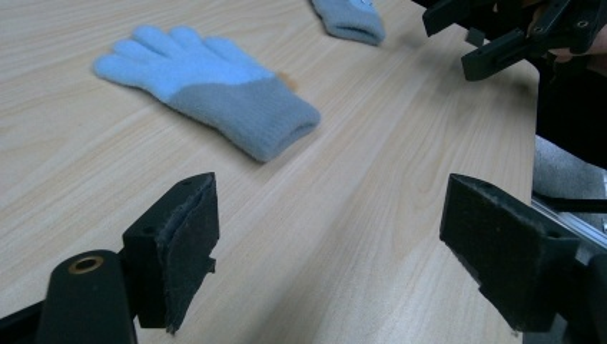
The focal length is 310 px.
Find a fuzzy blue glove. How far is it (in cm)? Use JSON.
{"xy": [196, 72], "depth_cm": 18.9}
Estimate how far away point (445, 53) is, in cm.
32.2
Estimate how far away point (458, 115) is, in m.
0.255
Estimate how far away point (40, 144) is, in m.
0.148
